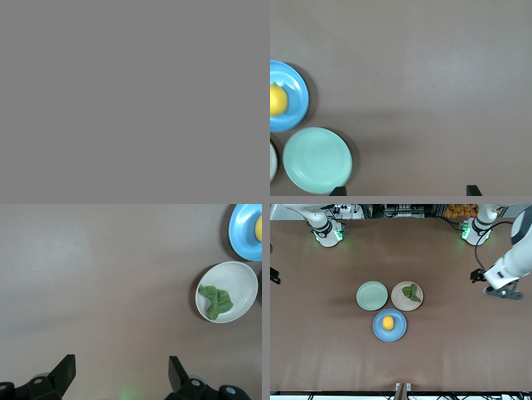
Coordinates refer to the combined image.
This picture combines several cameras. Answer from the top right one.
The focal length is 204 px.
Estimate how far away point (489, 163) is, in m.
0.607
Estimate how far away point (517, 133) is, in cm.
59.4
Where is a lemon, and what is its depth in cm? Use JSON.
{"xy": [272, 100], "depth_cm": 52.8}
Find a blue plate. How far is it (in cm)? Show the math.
Position in the image: (296, 87)
Edges: (280, 61), (280, 131)
Span in pixels = 131 - 61 = 70 px
Actual span: about 19.7 cm
Distance from the camera = focal length * actual span / span in pixels = 204 * 19.7 / 70 = 57.4 cm
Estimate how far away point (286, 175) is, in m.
0.619
